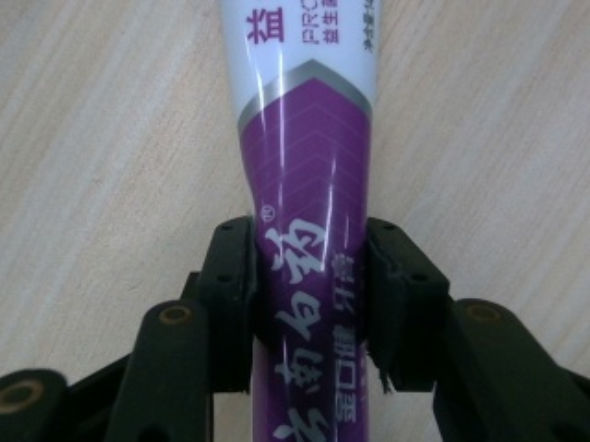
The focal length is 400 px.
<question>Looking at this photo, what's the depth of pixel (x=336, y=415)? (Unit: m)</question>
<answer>0.079 m.</answer>
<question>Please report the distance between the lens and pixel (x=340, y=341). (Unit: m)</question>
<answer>0.079 m.</answer>
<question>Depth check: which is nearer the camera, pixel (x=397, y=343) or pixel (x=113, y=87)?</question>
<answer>Pixel (x=397, y=343).</answer>
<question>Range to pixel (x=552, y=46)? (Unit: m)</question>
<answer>0.110 m.</answer>
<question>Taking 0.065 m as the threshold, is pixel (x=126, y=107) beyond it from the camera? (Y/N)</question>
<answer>Y.</answer>
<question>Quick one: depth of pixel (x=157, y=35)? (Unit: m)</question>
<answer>0.103 m.</answer>
